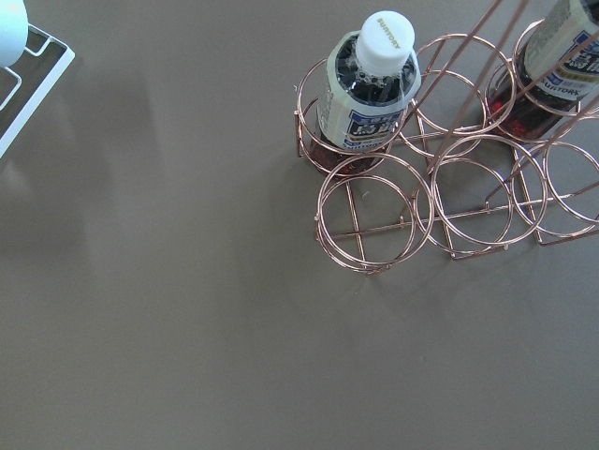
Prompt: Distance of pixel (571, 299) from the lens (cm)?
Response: Depth: 42.7 cm.

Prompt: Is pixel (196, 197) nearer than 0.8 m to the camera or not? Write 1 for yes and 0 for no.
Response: 1

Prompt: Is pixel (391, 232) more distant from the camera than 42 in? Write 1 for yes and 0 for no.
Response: 0

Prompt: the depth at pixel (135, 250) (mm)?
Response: Approximately 440 mm.

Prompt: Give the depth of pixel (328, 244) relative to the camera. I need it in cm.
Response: Approximately 43.8 cm.

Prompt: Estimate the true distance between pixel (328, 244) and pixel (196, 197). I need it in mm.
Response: 144 mm

